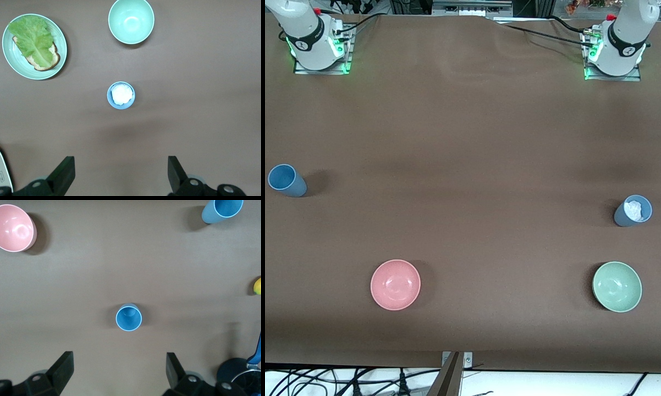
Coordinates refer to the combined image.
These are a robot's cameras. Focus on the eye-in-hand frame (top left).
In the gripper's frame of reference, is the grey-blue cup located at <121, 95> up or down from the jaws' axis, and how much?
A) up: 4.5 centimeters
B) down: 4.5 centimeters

A

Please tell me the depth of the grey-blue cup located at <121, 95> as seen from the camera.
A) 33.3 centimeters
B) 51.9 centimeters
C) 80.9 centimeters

B

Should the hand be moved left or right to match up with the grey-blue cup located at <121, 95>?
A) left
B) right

A

